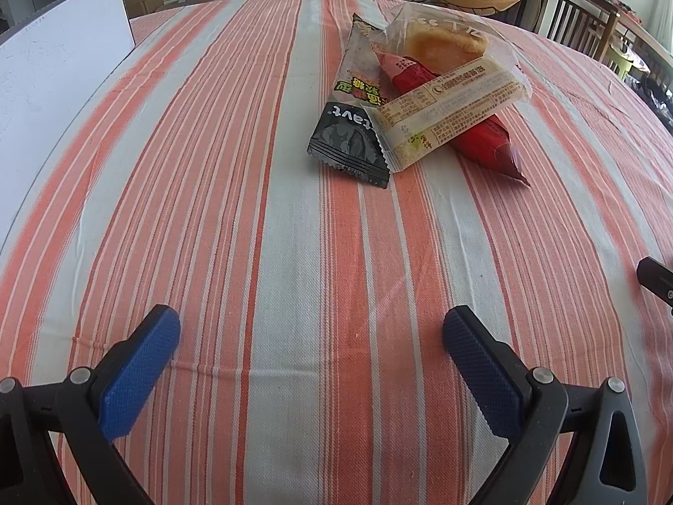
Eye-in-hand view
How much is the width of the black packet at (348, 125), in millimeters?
~36 millimeters
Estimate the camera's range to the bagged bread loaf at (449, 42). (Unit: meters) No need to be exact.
~0.18 meters
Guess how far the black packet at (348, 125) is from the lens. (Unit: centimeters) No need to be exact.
~15 centimeters
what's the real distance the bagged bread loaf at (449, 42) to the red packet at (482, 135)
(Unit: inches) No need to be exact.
~4 inches
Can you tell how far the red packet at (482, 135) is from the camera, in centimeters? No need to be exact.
~14 centimeters
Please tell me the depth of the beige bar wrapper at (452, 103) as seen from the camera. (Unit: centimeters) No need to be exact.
~14 centimeters
